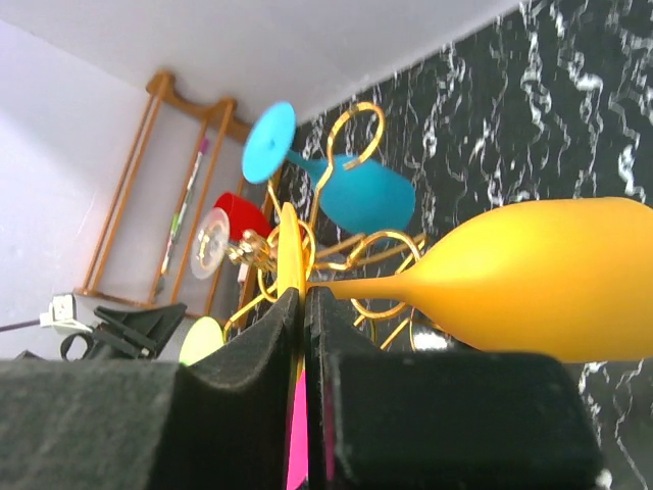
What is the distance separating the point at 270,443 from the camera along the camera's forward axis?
0.082 m

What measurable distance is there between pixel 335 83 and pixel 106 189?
21.02 inches

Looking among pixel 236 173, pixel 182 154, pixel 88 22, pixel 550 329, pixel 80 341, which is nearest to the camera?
pixel 550 329

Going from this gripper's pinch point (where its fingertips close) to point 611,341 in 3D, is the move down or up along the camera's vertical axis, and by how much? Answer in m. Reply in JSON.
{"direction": "down", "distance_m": 0.023}

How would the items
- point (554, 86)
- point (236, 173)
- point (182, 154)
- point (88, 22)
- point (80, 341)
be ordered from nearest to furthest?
point (554, 86) < point (80, 341) < point (88, 22) < point (182, 154) < point (236, 173)

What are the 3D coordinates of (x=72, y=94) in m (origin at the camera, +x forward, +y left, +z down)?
(0.828, 0.531, -0.322)

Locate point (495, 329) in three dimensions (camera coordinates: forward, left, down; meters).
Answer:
(0.169, -0.071, 0.034)

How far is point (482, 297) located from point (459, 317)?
1.4 cm

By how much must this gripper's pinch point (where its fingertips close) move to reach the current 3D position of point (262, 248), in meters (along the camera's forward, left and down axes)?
(0.128, 0.036, -0.017)

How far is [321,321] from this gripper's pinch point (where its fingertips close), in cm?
5.0

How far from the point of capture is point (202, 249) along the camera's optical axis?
1.286ft

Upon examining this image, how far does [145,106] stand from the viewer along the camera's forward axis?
92.3 cm

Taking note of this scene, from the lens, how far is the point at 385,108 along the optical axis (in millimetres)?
730

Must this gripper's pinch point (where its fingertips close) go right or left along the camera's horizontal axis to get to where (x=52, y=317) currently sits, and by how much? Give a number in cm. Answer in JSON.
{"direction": "left", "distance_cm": 36.4}

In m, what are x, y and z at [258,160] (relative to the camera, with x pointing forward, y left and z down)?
(0.361, 0.062, -0.079)

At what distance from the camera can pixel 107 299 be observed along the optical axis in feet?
2.625

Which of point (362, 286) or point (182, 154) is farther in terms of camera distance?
point (182, 154)

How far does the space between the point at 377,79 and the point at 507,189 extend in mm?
386

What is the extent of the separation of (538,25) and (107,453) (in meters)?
0.681

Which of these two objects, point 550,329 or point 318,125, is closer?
point 550,329

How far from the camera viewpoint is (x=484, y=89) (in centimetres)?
58.2

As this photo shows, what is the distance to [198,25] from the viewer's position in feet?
2.391

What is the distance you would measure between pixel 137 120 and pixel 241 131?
241 mm

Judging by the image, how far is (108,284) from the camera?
0.836 meters

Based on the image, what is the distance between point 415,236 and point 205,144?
593mm

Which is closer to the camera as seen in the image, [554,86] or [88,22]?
[554,86]

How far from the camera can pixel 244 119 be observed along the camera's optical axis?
987mm
